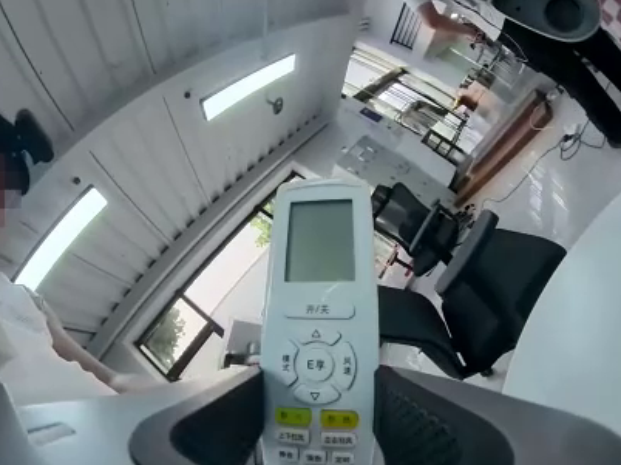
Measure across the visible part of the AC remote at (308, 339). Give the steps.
Actual size ≈ 5.2 cm
Edges: (259, 337), (380, 343)
Size in pixels = √((380 − 259)² + (343 − 337)²) = 121 px
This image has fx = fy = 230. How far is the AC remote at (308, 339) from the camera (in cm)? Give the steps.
Distance = focal length × actual size / size in pixels = 230 × 5.2 / 121 = 9.9 cm
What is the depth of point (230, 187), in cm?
315.3
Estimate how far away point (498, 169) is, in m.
2.36
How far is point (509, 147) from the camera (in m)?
2.14
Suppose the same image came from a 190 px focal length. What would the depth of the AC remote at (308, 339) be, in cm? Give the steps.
Distance = focal length × actual size / size in pixels = 190 × 5.2 / 121 = 8.2 cm
